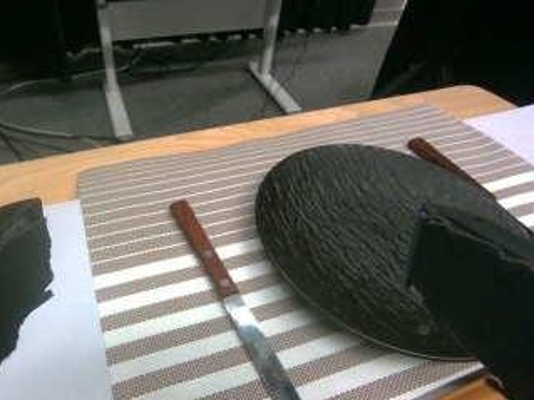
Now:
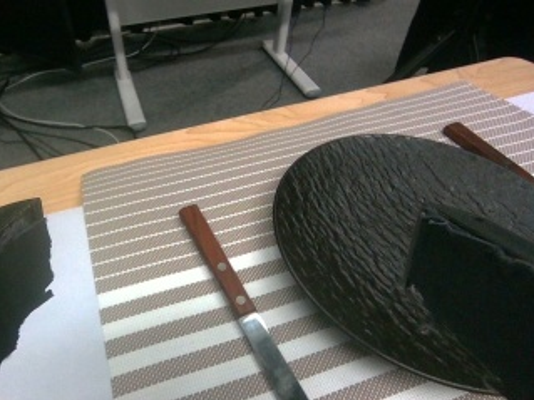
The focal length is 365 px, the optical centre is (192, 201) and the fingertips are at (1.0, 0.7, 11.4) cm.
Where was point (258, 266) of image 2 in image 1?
[241, 256]
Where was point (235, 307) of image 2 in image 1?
[220, 289]
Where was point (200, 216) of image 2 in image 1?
[189, 211]
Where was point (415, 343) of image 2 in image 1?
[378, 321]
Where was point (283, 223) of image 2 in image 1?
[264, 217]
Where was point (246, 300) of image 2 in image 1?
[229, 283]
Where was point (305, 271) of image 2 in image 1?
[283, 258]
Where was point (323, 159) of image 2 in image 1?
[301, 164]
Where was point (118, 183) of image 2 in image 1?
[112, 180]
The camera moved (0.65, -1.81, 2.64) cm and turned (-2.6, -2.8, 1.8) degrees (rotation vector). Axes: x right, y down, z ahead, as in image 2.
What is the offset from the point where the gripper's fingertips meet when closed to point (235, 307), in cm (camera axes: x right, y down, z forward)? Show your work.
Same point in image 1: (220, 289)
Lens distortion: small
With the camera's turn undone = (220, 289) rotated by (2.6, 2.8, -1.8) degrees = (240, 271)
Shift in y = 271 - 307 = -36 px
Pixels from centre = 271 - 201 = 70 px
Depth = (focal length · move down - pixels from centre · move ahead) / shift = (365 · (-1.81) - 70 · 2.64) / (-36) = (-660.65 - 184.8) / (-36) = -845.45 / (-36) = 23.5 cm
Right of the camera = (x - centre x) · depth / focal length = (235 - 192) · 23.5 / 365 = 2.8 cm
Down from the camera = (y - centre y) · depth / focal length = (307 - 201) · 23.5 / 365 = 6.8 cm
Offset = (right, down, depth) - fingertips = (2.8, 6.8, 23.5) - (1.0, 0.7, 11.4) = (1.8, 6.1, 12.1) cm
Would the fingertips close on that exact spot? no
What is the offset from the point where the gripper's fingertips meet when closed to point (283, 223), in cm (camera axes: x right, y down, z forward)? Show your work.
Same point in image 1: (264, 217)
Lens distortion: small
With the camera's turn undone = (264, 217) rotated by (2.6, 2.8, -1.8) degrees = (283, 198)
Shift in y = 198 - 223 = -25 px
Pixels from centre = 198 - 201 = -3 px
Depth = (focal length · move down - pixels from centre · move ahead) / shift = (365 · (-1.81) - (-3) · 2.64) / (-25) = (-660.65 - (-7.92)) / (-25) = -652.73 / (-25) = 26.1 cm
Right of the camera = (x - centre x) · depth / focal length = (283 - 192) · 26.1 / 365 = 6.5 cm
Down from the camera = (y - centre y) · depth / focal length = (223 - 201) · 26.1 / 365 = 1.6 cm
Offset = (right, down, depth) - fingertips = (6.5, 1.6, 26.1) - (1.0, 0.7, 11.4) = (5.5, 0.9, 14.7) cm
Would the fingertips close on that exact spot? no
